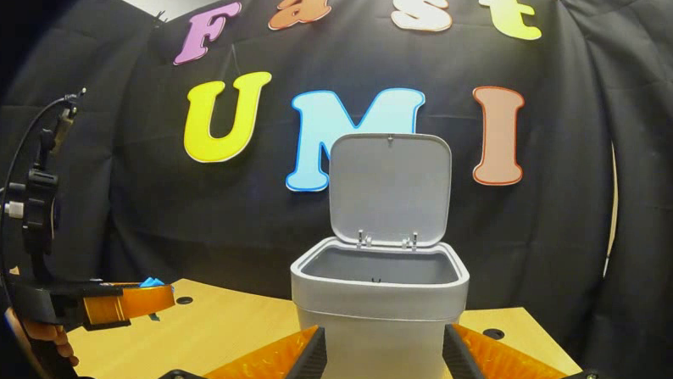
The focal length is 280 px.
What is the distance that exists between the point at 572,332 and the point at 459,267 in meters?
0.815

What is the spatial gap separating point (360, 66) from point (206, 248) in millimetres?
761

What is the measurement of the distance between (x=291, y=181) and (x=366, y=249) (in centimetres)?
34.5

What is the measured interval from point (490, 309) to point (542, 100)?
2.469 ft

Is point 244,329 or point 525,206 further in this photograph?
point 525,206

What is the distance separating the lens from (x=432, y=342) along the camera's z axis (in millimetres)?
242

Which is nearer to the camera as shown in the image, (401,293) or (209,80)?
(401,293)

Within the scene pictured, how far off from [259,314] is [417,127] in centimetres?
68.7

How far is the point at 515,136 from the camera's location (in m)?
0.612

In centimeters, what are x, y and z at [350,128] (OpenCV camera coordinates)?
(3.2, -17.7, 67.4)

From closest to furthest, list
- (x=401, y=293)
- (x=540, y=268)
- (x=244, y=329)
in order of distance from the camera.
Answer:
(x=401, y=293) → (x=244, y=329) → (x=540, y=268)

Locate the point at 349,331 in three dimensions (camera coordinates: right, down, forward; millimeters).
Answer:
(9, 178, 264)

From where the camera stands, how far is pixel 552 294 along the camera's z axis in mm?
573

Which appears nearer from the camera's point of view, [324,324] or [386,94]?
[324,324]

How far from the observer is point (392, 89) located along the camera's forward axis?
658 millimetres

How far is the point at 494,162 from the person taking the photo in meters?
0.626

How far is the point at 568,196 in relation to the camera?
563 mm

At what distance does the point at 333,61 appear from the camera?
697 mm

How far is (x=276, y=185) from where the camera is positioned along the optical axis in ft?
2.374

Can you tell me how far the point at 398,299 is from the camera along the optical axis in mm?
248

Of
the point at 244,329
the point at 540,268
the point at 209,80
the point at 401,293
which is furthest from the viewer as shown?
the point at 209,80

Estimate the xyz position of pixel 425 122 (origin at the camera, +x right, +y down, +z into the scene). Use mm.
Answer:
(222, -199, 646)

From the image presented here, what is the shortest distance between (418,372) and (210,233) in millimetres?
716
